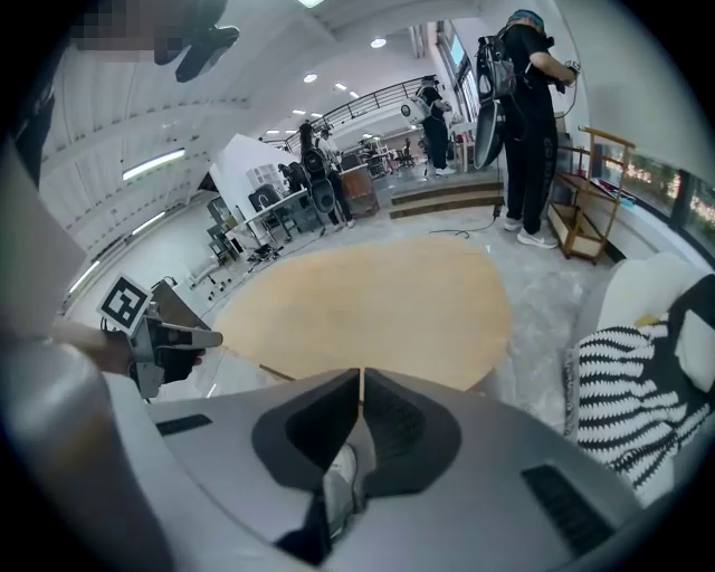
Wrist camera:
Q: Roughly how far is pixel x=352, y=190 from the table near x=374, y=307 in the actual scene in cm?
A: about 245 centimetres
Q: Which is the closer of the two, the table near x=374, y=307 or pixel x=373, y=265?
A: the table near x=374, y=307
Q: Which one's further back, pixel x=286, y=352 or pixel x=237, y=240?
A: pixel x=237, y=240
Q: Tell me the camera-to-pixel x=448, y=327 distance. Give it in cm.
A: about 24 centimetres
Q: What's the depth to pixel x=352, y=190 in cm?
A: about 229 centimetres
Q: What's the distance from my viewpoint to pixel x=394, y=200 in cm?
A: about 221 centimetres
